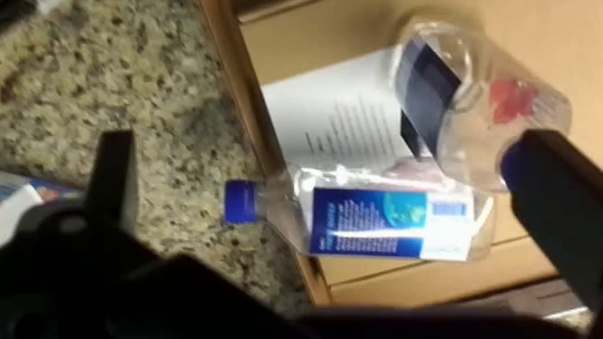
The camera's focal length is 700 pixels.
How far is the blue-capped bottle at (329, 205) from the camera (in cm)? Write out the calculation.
Physical size ≈ 18.2 cm
Opposite edges: (225, 201), (493, 212)
Size in the image = √((493 − 225)² + (212 − 201)²) = 268 px
Distance = focal length × physical size / size in the image = 700 × 18.2 / 268 = 47.5 cm
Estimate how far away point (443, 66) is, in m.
0.403
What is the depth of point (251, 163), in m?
0.561
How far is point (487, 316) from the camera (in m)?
0.098
